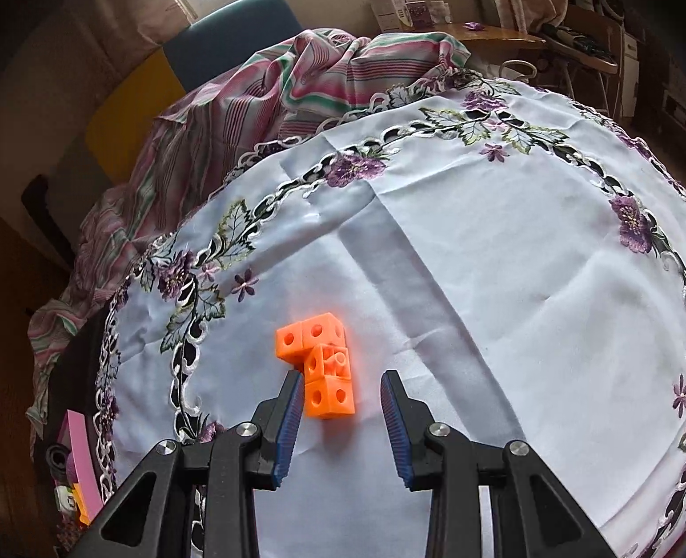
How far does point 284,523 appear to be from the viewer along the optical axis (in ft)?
0.372

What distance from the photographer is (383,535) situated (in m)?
0.096

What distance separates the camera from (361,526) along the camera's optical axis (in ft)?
0.336

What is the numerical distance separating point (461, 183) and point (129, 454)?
40.8cm

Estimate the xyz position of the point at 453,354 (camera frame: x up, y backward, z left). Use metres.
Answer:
(-0.042, -0.141, -0.063)

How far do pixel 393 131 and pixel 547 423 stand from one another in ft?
0.990

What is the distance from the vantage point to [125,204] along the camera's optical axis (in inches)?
20.55

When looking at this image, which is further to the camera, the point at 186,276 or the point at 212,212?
the point at 212,212

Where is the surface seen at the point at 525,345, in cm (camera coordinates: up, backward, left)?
(-3.5, -12.8, -10.5)

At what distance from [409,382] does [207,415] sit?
15.2 centimetres

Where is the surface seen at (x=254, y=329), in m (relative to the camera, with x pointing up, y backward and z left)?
(-0.038, -0.199, 0.068)

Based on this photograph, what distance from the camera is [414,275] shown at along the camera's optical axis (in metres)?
0.177

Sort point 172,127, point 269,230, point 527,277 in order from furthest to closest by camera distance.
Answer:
point 172,127
point 269,230
point 527,277

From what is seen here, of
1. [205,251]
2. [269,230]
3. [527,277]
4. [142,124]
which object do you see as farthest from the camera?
[142,124]

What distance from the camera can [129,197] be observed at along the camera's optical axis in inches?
19.75

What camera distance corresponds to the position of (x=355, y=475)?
122 millimetres

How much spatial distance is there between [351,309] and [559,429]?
0.153 meters

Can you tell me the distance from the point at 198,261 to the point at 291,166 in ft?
0.497

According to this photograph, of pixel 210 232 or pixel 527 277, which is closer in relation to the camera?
pixel 527 277

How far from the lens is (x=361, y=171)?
25.2 cm

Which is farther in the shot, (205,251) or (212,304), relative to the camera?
(205,251)

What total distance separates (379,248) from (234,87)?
388 mm

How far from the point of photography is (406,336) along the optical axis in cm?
15.8
